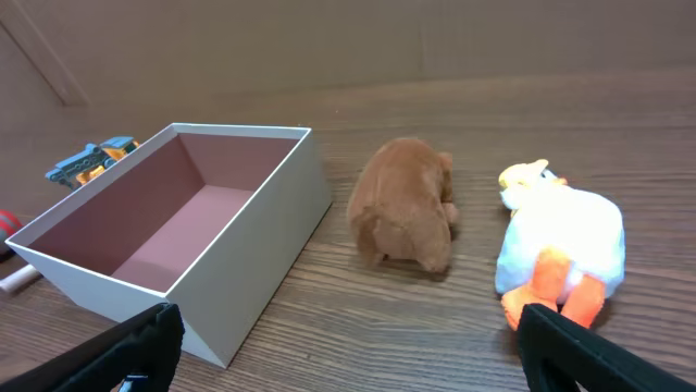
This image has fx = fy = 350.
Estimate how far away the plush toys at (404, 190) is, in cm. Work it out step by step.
Actual span ≈ 9.6 cm
Edge pixels: (398, 258), (410, 139)
Span in pixels = √((410 - 398)² + (258 - 139)²) = 120 px
Distance = focal length × actual span / span in pixels = 350 × 9.6 / 120 = 28.0 cm
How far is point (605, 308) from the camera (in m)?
0.240
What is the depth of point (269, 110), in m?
0.618
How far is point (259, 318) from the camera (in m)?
0.287
